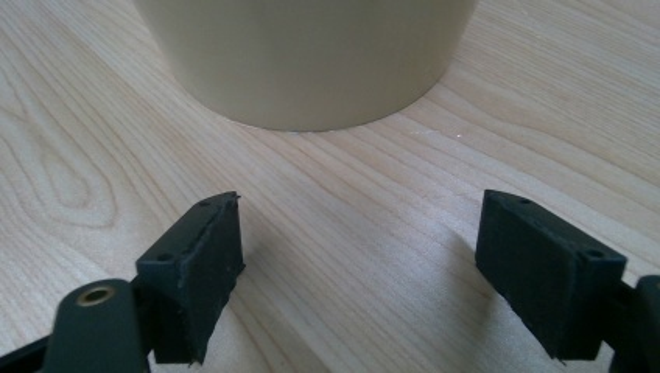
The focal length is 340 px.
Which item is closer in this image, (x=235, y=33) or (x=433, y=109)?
(x=235, y=33)

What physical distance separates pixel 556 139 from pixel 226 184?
0.399 ft

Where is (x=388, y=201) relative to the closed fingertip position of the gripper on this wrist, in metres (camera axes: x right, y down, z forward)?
(0.011, -0.002, 0.001)

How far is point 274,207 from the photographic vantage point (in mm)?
112

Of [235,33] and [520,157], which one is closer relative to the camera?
[235,33]

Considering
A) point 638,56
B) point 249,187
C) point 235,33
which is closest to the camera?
point 235,33

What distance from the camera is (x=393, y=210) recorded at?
11.1cm

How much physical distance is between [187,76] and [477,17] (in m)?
0.135

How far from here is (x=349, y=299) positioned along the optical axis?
0.319 feet

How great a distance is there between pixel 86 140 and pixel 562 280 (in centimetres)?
15.3

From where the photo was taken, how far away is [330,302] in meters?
0.097

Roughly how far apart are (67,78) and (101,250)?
8.7cm

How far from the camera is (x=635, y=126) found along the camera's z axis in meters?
0.128

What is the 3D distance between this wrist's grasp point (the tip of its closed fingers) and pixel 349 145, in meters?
0.025

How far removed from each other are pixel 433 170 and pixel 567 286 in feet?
0.205

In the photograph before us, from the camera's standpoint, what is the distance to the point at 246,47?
96 mm

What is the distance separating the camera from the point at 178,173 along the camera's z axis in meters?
0.119

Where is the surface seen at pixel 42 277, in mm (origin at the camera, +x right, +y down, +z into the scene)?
(-86, 27, 101)

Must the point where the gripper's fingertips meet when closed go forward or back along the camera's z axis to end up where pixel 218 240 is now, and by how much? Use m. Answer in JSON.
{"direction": "back", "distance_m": 0.041}

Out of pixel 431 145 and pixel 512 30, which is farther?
pixel 512 30

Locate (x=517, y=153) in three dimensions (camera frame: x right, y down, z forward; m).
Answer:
(0.068, -0.012, 0.122)

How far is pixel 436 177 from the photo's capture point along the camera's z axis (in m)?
0.117

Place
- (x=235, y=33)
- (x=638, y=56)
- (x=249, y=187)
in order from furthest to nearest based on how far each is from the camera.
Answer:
(x=638, y=56)
(x=249, y=187)
(x=235, y=33)

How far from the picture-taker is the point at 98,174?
0.119 m

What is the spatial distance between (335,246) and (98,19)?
16.3 cm

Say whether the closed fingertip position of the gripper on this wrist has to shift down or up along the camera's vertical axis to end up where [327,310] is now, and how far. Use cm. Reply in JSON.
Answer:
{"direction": "down", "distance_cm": 2.9}

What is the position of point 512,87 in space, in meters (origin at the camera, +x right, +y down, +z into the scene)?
(0.075, -0.041, 0.138)
